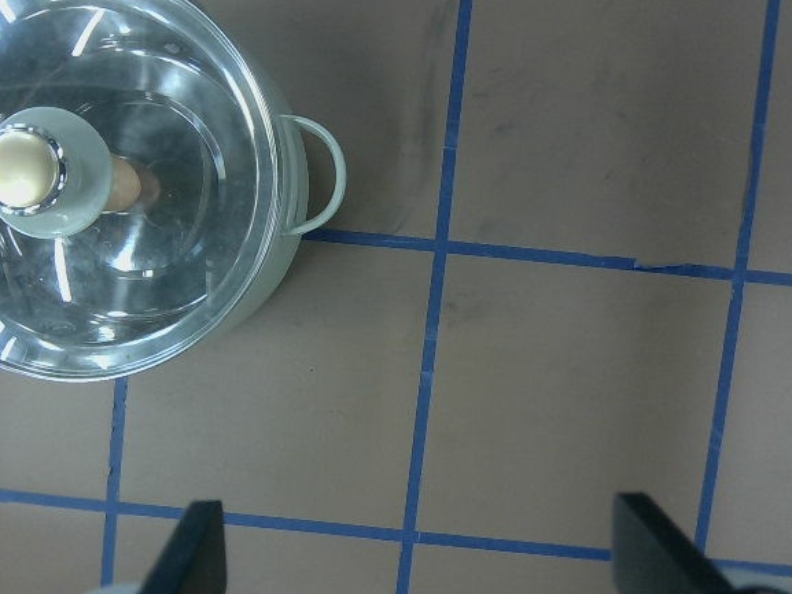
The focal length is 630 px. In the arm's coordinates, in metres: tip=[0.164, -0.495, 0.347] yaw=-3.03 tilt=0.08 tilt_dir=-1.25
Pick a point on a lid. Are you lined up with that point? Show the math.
Lid: pixel (70, 73)
Going straight down, the gripper lands at: (389, 340)
Error right in the picture ≈ -0.215 m
Error up in the picture ≈ 0.194 m
Picture right, in the arm's axes = (cos(yaw), sin(yaw)) = (cos(-3.03), sin(-3.03)) = (-0.994, -0.111)
Picture up, in the arm's axes = (-sin(yaw), cos(yaw)) = (0.111, -0.994)
Move = error right × picture right + error up × picture up = -0.215 × (-0.994, -0.111) + 0.194 × (0.111, -0.994) = (0.235, -0.169) m
Goal = tip + move = (0.164, -0.495) + (0.235, -0.169) = (0.399, -0.664) m
Distance to move = √(0.235² + (-0.169)²) = 0.289 m
Lined up (within 0.02 m)? 0.289 ≥ 0.02, so no
